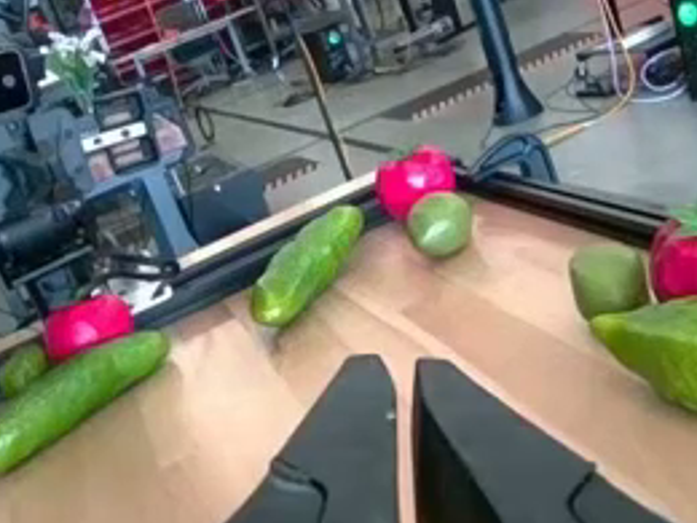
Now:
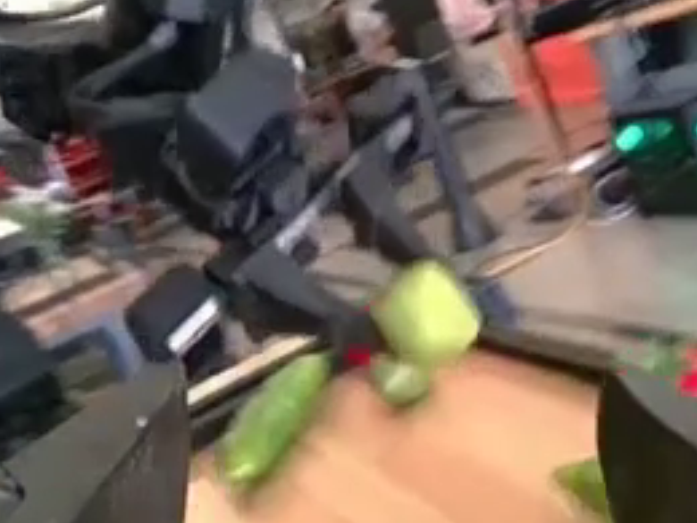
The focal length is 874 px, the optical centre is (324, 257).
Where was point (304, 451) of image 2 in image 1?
[335, 299]
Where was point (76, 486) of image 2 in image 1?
on the gripper
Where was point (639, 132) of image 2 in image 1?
out of view
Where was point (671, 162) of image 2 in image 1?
out of view
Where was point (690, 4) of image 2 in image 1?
out of view
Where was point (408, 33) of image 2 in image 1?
out of view
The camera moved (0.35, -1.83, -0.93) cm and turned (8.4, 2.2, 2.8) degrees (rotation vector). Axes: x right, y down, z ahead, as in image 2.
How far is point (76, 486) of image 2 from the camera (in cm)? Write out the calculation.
Match in image 1: it moves with the camera, so can't triangulate
Depth: about 7.1 cm
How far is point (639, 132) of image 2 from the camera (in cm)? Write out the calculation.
Match in image 1: out of view, so can't triangulate
Depth: about 363.8 cm
